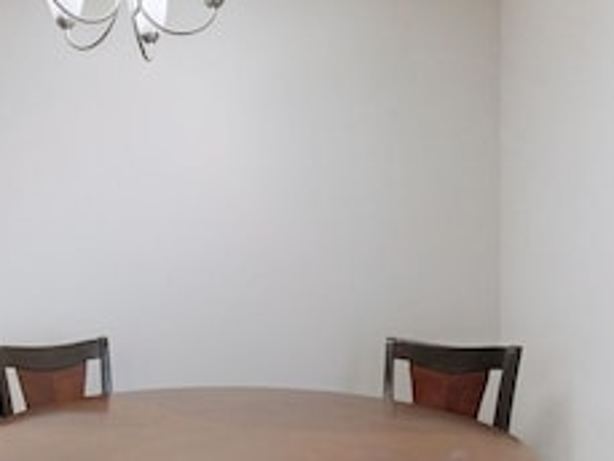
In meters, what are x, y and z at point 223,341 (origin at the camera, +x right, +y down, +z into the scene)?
(-0.33, 0.43, 2.67)

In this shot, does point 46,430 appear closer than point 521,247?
Yes

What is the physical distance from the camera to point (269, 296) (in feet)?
8.86

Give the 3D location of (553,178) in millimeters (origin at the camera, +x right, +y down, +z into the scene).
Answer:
(750, -154, 2423)

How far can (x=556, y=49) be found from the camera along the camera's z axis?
2.43 m

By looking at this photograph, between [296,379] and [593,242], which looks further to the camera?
[296,379]

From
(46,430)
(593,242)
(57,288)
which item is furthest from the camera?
(57,288)

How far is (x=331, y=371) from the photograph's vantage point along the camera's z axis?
2.71 meters

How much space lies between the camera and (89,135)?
264 cm

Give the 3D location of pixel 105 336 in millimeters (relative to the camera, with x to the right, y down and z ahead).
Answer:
(-772, 404, 2559)

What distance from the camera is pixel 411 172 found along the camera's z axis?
279 cm

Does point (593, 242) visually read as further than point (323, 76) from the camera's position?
No

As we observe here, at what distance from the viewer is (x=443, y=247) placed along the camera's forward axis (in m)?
2.80

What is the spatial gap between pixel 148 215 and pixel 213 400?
2.96 feet

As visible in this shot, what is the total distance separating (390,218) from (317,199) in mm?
282

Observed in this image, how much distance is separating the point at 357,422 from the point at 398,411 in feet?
0.65

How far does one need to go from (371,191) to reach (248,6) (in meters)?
0.84

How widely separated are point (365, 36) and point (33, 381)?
69.1 inches

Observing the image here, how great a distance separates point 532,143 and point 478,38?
0.51m

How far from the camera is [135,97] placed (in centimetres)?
266

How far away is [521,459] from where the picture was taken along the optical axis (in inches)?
59.5

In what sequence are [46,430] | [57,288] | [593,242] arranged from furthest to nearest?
[57,288], [593,242], [46,430]

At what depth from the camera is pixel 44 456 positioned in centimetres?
135
